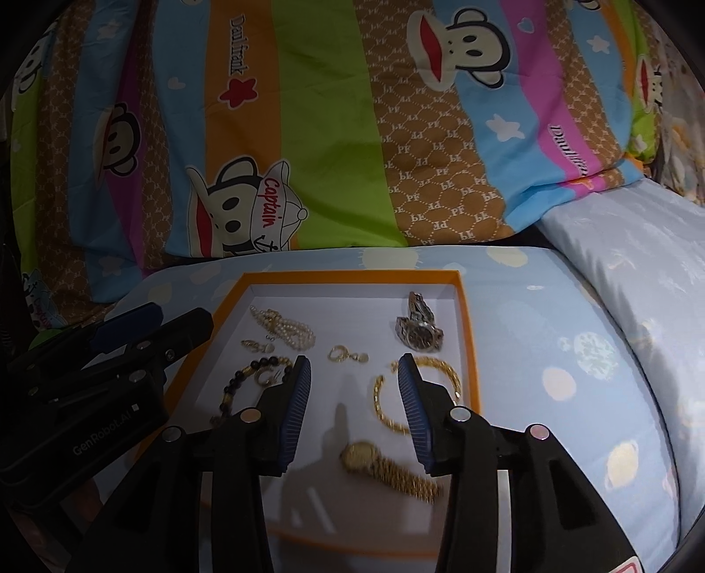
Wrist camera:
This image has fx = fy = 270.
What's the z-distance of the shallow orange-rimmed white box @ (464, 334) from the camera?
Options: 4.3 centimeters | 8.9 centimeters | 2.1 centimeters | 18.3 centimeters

18.3 centimeters

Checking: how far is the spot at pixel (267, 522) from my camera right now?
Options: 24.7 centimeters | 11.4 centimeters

11.4 centimeters

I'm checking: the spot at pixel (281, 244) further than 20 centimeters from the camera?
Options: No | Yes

Yes

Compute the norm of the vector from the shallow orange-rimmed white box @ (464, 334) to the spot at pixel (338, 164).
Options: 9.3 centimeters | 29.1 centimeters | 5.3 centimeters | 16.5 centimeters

29.1 centimeters

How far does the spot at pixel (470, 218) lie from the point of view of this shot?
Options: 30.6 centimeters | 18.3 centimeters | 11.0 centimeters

30.6 centimeters

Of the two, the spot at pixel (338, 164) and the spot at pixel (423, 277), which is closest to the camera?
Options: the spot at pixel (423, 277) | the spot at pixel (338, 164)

the spot at pixel (423, 277)

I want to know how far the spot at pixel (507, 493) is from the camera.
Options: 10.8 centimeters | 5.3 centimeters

10.8 centimeters

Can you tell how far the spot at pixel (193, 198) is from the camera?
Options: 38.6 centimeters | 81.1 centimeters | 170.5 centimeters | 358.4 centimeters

38.6 centimeters

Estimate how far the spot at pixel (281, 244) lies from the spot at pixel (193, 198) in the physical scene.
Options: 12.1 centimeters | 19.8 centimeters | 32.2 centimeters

19.8 centimeters

